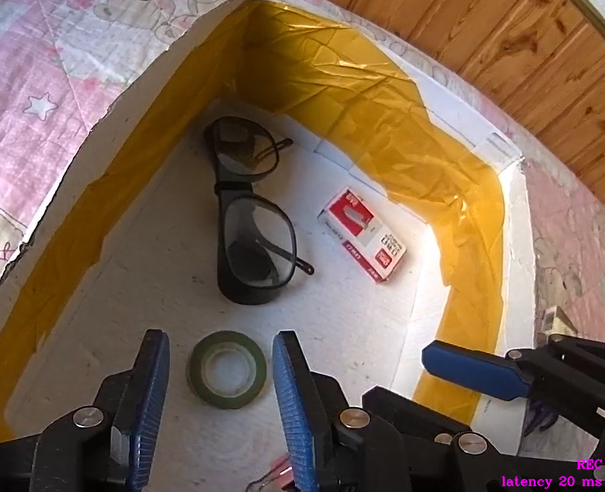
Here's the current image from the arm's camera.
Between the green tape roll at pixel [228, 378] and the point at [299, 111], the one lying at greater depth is the point at [299, 111].
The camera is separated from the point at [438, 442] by 0.081 m.
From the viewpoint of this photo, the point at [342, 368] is 0.269 m away.
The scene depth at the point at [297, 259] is 0.268 m.
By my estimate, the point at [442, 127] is 0.268 m from the camera.
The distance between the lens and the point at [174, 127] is 0.235 m.
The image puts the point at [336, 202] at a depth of 0.301 m.
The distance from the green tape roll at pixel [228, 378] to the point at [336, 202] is 0.151 m.
